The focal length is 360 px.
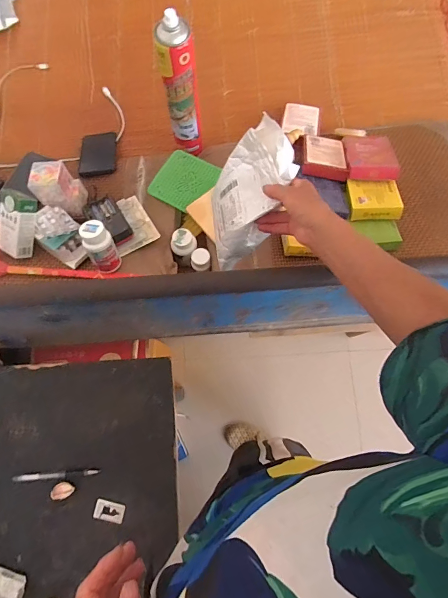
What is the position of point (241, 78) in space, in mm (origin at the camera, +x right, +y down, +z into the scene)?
(44, -562, 925)

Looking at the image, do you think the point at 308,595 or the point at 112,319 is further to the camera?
the point at 112,319

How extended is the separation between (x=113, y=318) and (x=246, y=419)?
814 millimetres

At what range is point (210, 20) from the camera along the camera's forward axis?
3.146 feet

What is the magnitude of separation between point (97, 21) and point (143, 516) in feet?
3.848

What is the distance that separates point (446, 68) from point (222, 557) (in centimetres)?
114.6

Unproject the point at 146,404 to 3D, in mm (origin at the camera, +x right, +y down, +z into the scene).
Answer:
(-129, 175, 598)

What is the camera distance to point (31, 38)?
94.5 cm

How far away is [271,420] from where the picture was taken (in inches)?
51.07

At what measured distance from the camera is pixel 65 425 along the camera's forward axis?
60.0 cm

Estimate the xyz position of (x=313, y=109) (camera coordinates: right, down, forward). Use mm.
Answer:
(217, -459, 878)

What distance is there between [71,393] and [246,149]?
481mm

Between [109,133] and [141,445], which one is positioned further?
[109,133]

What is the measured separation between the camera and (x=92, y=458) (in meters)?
0.591

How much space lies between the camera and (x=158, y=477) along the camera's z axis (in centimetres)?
57.6

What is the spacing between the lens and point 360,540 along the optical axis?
0.666 feet

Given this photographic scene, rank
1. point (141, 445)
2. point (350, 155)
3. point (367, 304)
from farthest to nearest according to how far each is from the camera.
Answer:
point (350, 155) → point (141, 445) → point (367, 304)

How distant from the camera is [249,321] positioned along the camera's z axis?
0.777m

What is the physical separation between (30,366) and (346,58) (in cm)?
105.8

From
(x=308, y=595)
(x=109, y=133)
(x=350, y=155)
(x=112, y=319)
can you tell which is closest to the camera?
(x=308, y=595)

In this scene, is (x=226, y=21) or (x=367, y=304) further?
(x=226, y=21)

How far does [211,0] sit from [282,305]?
2.857ft

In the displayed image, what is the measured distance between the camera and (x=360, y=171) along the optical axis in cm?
70.9
